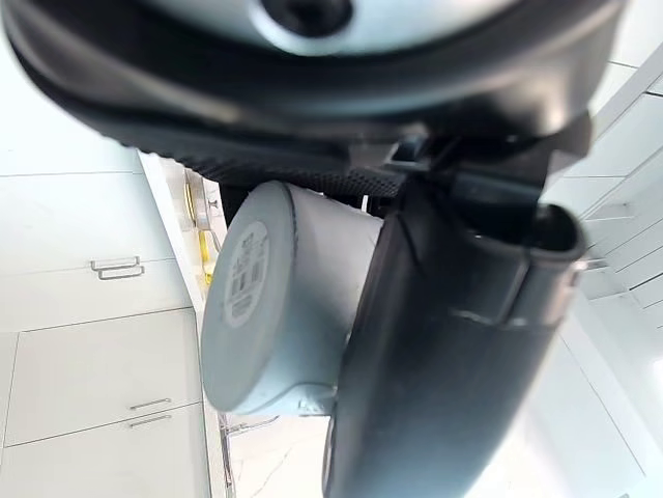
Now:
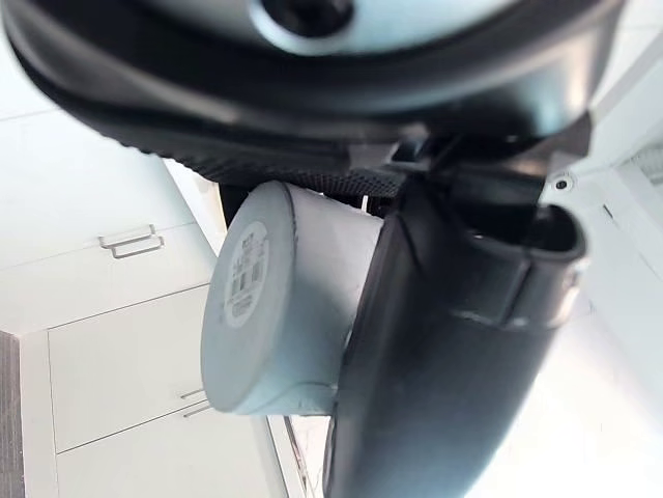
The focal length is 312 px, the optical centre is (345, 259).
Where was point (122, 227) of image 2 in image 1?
[114, 255]
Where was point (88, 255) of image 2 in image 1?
[79, 273]
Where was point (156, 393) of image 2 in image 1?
[108, 403]
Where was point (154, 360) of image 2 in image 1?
[112, 373]
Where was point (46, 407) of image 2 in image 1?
[4, 404]
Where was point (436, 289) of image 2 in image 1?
on the gripper
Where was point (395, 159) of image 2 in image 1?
on the gripper
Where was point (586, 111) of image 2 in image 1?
on the gripper
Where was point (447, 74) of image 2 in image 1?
on the gripper
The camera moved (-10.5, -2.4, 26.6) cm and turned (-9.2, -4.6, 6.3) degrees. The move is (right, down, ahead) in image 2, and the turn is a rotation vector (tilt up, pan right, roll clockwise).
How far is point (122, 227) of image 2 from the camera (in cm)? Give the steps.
Match in image 1: (114, 255)
Lens distortion: small
Corrected for the turn = (114, 255) rotated by (9.2, 4.6, -6.3) degrees = (147, 229)
Shift in x = 147 − 122 = 25 px
Pixels from centre = 147 − 345 = -198 px
Depth = (focal length × move right − pixels from centre × move ahead) ÷ shift = (312 × (-10.5) − (-198) × 26.6) ÷ 25 = (-3276 − (-5266.8)) ÷ 25 = 1990.8 ÷ 25 = 79.6 cm
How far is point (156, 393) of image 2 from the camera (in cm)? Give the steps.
Match in image 1: (108, 403)
Lens distortion: small
Corrected for the turn = (108, 403) rotated by (9.2, 4.6, -6.3) degrees = (170, 361)
Shift in y = 361 − 393 = -32 px
Pixels from centre = 361 − 259 = 102 px
Depth = (focal length × move down − pixels from centre × move ahead) ÷ shift = (312 × (-2.4) − 102 × 26.6) ÷ (-32) = (-748.8 − 2713.2) ÷ (-32) = -3462 ÷ (-32) = 108.2 cm
